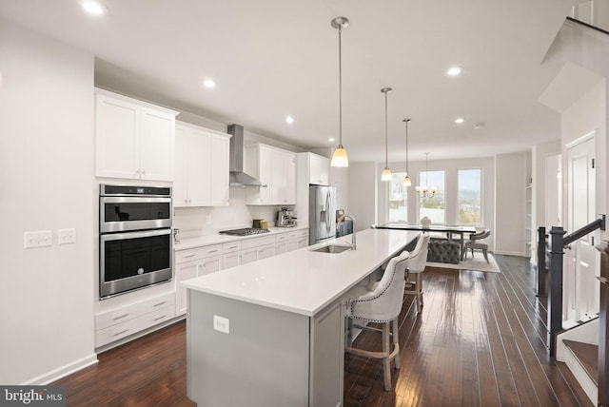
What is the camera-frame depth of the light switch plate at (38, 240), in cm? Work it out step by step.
Edge pixels: (24, 240), (52, 238)
Actual size parallel to the image plane ≈ 21.2 cm
Apparent size = √((52 - 24)² + (240 - 238)²) = 28 px
Focal length ≈ 290 px
Distance = focal length × actual size / apparent size = 290 × 21.2 / 28 = 219.6 cm
